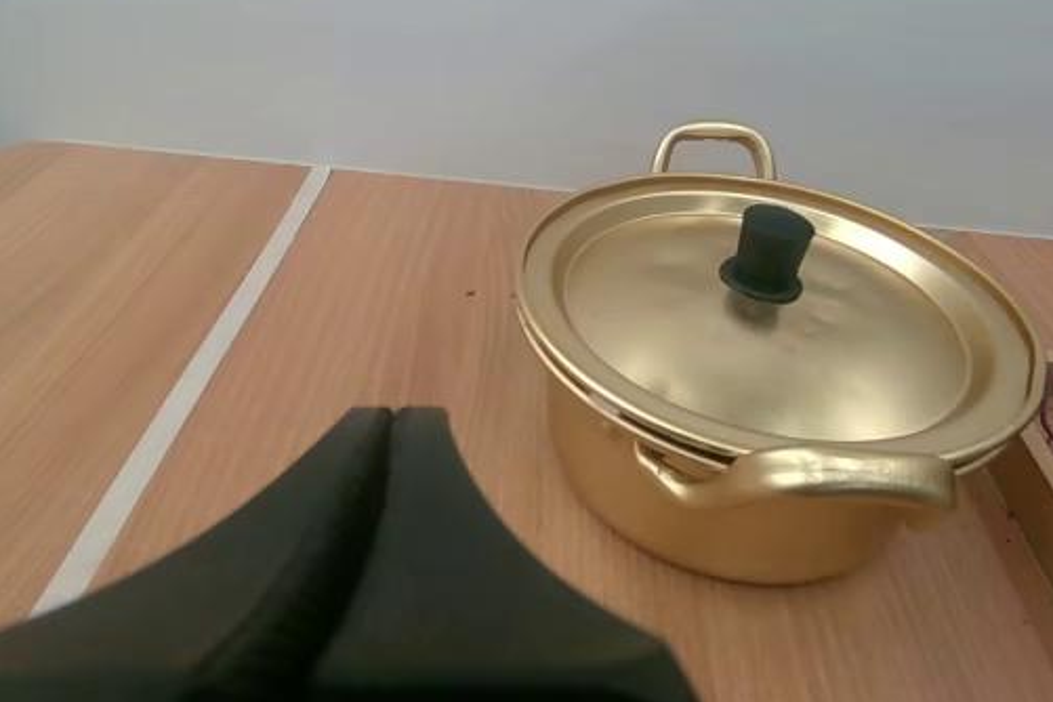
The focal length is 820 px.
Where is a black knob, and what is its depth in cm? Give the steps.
Pixel: (774, 234)
Opposite edges: (755, 296), (785, 208)
Span in pixels = sqrt((785 - 755)^2 + (296 - 208)^2) = 93 px
Physical span: about 3.1 cm
Distance = focal length * physical span / span in pixels = 820 * 3.1 / 93 = 27.3 cm
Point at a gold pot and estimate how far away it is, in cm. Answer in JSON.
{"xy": [778, 381], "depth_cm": 24.1}
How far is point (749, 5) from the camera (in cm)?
43.0
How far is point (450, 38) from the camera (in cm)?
45.8
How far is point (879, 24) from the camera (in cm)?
42.8
